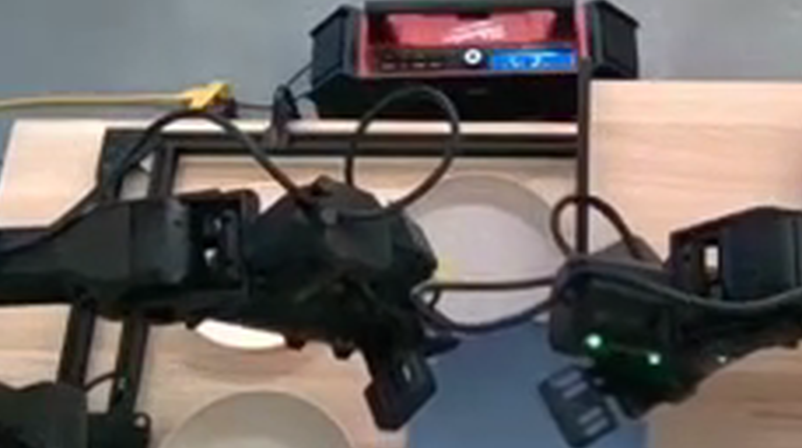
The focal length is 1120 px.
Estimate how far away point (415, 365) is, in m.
0.770
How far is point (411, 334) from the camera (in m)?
0.809
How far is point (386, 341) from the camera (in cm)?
81.4
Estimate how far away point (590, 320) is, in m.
0.673
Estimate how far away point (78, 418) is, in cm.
92.9
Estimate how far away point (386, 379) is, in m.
0.776
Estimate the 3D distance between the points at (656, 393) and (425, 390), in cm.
16.2
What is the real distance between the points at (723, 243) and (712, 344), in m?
0.062
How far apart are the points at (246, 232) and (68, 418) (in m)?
0.325
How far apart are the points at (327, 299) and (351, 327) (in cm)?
3.3
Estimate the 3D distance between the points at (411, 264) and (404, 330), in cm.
6.2
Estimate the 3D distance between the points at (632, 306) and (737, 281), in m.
0.069
